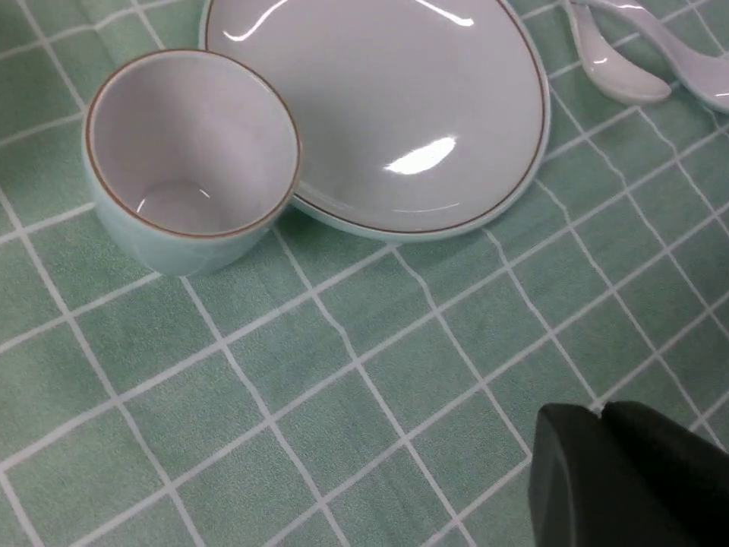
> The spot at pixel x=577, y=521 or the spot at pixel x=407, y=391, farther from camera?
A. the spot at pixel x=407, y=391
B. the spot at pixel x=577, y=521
A.
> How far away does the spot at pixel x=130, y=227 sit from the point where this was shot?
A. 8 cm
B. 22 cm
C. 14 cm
B.
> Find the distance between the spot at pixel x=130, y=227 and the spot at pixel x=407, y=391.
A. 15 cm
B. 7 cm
A.
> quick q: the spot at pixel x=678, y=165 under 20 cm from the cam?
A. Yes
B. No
B.
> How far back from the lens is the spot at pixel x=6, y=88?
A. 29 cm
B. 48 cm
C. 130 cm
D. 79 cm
A.
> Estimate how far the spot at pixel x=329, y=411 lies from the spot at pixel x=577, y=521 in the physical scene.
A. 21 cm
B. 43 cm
A.
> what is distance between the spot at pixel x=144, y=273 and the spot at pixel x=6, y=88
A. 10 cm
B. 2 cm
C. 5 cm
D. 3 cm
A.
